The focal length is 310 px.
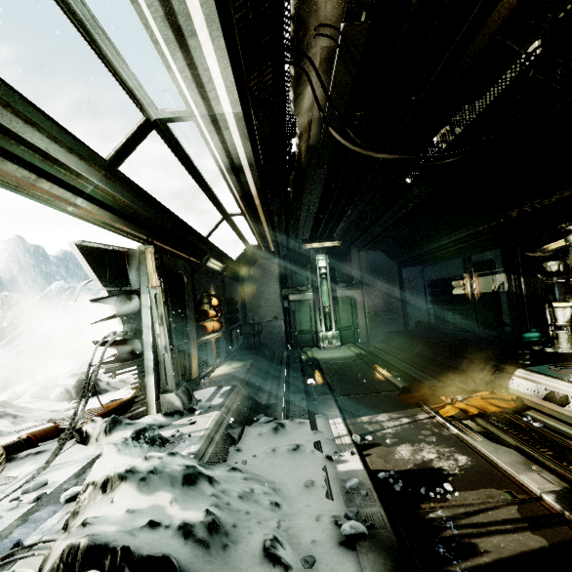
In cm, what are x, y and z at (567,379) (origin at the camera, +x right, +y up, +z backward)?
(450, -149, -491)

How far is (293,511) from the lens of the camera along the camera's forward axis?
296 cm

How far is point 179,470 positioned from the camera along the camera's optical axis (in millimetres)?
2909

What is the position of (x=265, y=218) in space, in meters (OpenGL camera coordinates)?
(-0.48, 1.58, -7.26)

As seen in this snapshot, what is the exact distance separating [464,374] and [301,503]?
5558 mm

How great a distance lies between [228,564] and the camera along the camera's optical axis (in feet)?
7.29

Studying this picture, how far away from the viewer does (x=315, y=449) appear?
4.27 metres

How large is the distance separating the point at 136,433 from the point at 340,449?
2.56 m

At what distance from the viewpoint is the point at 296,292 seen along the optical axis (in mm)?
13805

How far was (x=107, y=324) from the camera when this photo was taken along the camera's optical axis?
17.5 m

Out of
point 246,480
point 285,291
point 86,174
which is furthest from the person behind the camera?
point 285,291

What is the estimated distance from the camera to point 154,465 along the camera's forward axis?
2.91 m

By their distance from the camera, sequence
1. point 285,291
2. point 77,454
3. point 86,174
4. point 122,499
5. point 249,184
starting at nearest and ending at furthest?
point 122,499 < point 86,174 < point 77,454 < point 249,184 < point 285,291

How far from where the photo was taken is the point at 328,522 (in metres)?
2.77

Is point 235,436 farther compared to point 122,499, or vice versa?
point 235,436

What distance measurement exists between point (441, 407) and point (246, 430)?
322 cm

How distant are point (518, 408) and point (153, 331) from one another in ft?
19.9

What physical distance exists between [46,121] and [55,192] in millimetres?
707

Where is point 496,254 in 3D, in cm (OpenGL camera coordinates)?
(601, 90, -876)

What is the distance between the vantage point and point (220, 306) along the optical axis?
31.9ft

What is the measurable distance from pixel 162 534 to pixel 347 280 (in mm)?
12278

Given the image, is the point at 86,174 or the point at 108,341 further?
the point at 108,341

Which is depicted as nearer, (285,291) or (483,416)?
(483,416)
